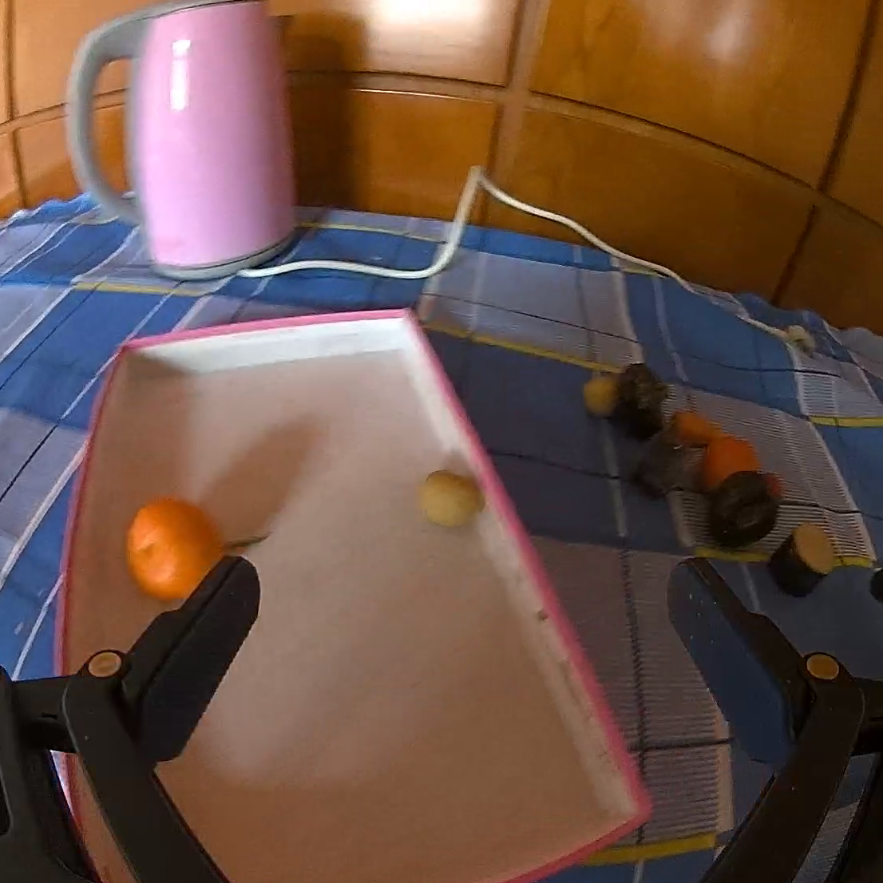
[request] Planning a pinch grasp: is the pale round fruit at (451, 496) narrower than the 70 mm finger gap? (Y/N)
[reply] Y.
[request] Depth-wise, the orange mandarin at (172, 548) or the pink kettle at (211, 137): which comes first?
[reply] The orange mandarin.
